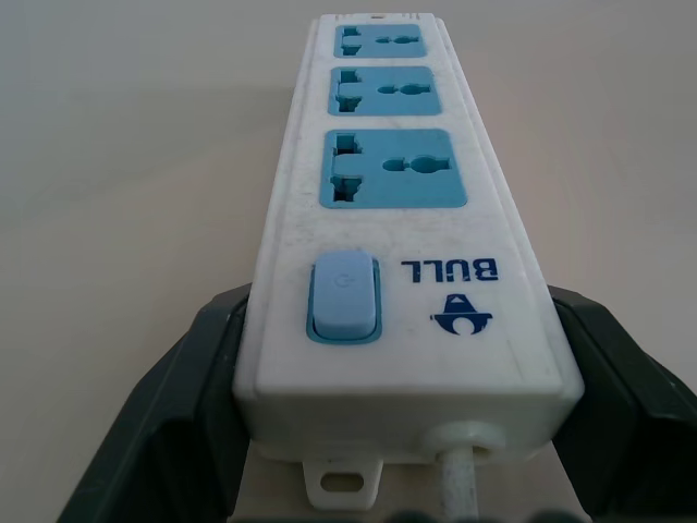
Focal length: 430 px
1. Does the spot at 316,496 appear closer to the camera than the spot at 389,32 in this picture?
Yes
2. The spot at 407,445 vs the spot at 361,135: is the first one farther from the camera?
No
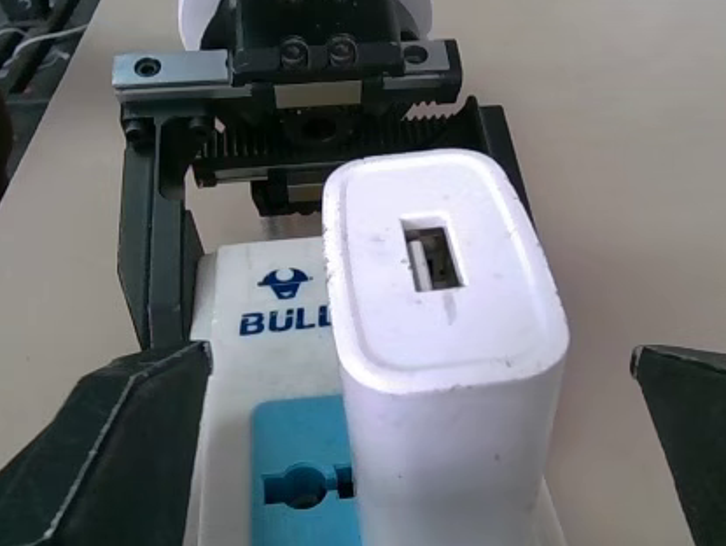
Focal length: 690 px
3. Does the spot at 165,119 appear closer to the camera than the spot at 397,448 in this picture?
No
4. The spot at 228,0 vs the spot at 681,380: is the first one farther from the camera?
Yes
